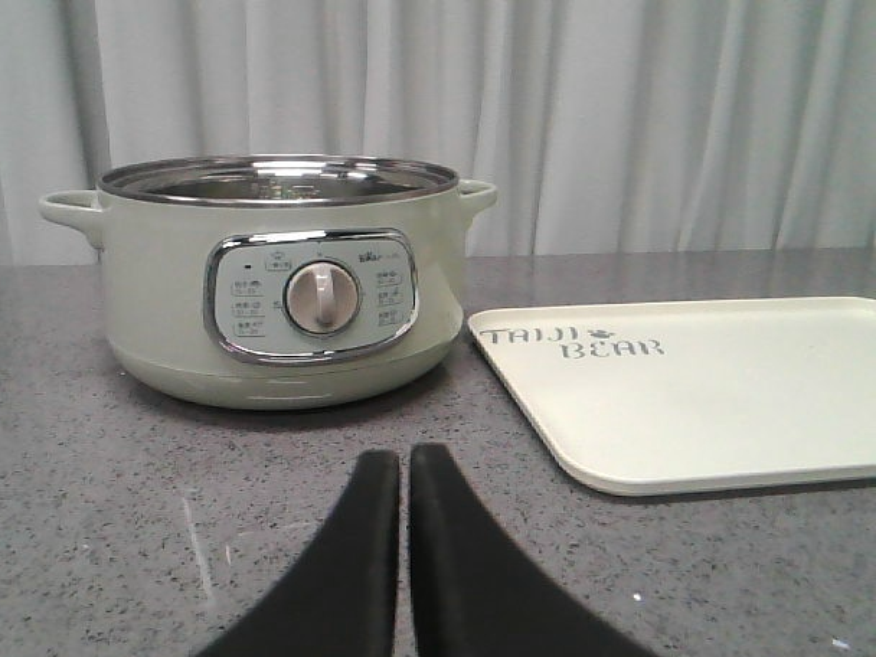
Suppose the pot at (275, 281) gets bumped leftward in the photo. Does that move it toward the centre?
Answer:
no
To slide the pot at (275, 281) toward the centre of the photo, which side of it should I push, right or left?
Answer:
left
